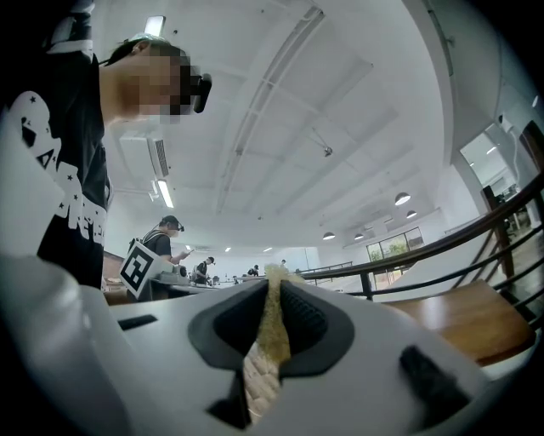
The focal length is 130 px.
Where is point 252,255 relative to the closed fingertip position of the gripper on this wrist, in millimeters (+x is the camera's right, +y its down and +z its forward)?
(-848, 1465, 5010)

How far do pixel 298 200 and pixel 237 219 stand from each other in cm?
234.2

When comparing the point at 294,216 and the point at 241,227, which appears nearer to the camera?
the point at 241,227

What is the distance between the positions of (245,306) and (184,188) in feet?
13.30

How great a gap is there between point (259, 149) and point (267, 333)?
2994mm

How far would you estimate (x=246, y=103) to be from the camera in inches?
62.09

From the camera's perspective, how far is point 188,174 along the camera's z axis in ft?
8.97

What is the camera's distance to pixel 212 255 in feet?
15.14

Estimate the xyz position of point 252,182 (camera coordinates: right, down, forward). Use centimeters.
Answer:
(-61.9, -101.3, 356.2)

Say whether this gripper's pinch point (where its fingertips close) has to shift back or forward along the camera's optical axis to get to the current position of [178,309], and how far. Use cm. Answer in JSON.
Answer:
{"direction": "back", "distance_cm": 5.9}

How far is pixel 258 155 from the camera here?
2744mm

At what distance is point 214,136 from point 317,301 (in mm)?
2799

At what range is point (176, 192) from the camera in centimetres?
320.0

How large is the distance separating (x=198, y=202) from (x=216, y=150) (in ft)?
7.07

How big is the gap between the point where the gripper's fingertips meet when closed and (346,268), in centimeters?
112.9

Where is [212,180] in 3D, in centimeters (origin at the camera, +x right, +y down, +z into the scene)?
(-162.0, -99.0, 316.2)

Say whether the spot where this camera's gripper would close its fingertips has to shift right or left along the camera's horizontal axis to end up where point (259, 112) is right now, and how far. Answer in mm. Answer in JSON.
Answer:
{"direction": "left", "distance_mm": 222}

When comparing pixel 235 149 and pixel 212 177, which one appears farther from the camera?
pixel 212 177

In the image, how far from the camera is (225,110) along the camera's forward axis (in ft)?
5.45

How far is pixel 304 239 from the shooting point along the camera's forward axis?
5383 millimetres

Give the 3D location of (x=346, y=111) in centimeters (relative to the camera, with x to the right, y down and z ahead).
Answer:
(146.3, -213.6, 193.5)

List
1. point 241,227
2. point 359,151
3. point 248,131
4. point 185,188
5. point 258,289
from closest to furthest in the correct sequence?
point 258,289 < point 248,131 < point 359,151 < point 185,188 < point 241,227

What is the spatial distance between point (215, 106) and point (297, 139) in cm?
170.2

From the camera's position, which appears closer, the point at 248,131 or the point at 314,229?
the point at 248,131

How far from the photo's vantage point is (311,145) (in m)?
2.65

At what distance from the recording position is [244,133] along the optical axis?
2.08 metres

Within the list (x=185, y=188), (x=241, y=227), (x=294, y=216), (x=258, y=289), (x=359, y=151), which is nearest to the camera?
(x=258, y=289)
